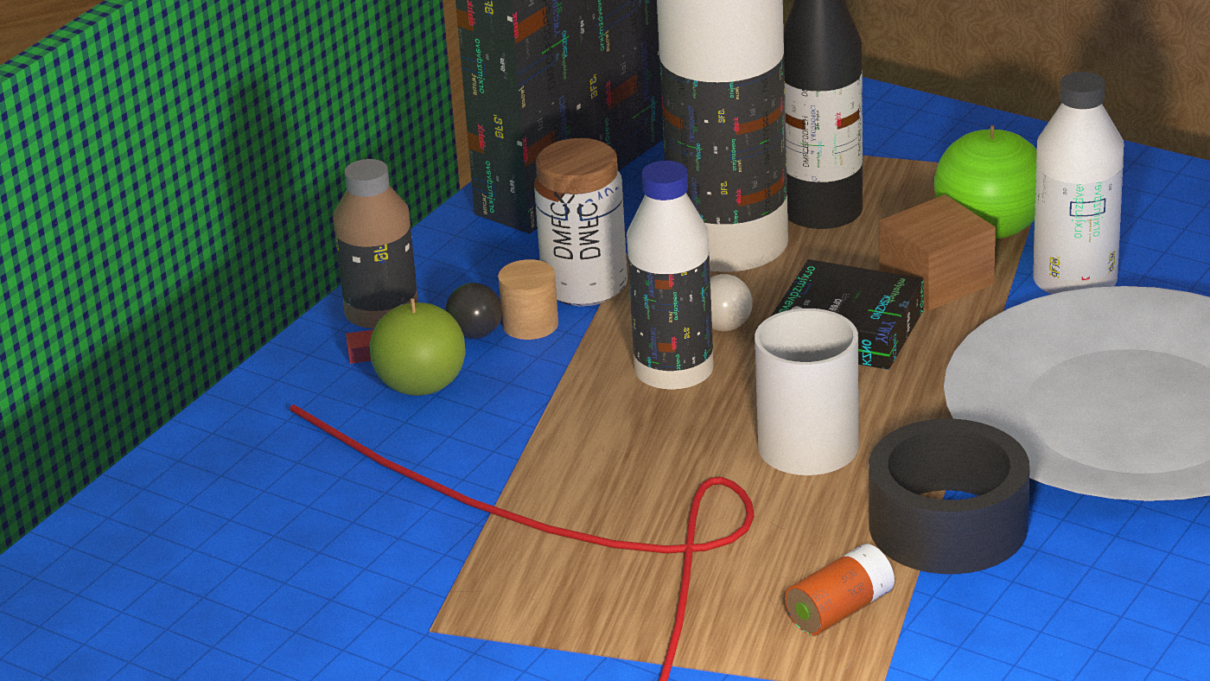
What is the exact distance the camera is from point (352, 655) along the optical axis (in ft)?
5.977

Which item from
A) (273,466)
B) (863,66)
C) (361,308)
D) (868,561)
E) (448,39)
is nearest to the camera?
(868,561)

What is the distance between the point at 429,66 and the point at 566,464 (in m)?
0.749

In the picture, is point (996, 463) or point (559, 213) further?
point (559, 213)

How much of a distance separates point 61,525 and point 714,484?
42.5cm

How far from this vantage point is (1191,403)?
1991 mm

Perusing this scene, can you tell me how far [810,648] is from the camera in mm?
1802

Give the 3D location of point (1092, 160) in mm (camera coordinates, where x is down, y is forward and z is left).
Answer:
(-123, 2053, -334)

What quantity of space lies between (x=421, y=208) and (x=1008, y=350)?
79.2 centimetres

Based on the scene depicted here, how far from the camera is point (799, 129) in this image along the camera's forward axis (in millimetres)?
2169

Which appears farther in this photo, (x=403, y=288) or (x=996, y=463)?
(x=403, y=288)

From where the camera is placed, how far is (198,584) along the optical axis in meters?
1.889

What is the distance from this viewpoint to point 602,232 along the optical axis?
2102 mm

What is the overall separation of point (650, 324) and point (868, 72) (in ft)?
1.881

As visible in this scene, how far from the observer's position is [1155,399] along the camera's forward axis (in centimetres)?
199.7

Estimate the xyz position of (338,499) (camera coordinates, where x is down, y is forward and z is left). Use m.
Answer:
(0.104, 1.958, 0.174)

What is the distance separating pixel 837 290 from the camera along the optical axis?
2.083 meters

